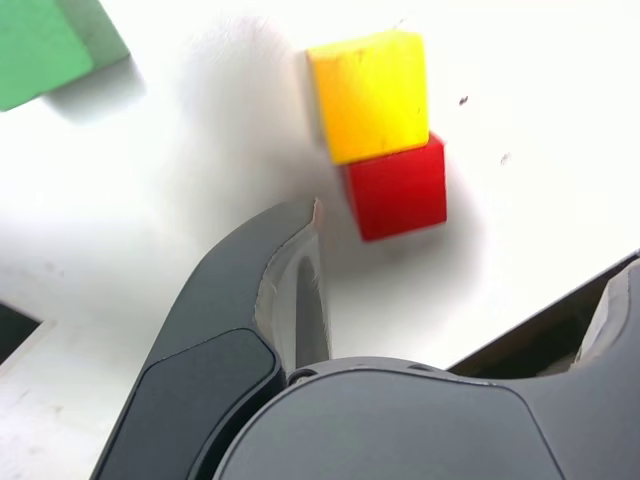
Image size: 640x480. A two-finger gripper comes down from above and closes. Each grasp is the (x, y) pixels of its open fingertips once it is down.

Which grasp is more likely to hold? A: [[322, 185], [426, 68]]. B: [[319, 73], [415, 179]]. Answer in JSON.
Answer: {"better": "A", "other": "too_narrow"}

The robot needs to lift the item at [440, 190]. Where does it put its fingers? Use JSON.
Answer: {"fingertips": [[304, 156], [440, 103]]}

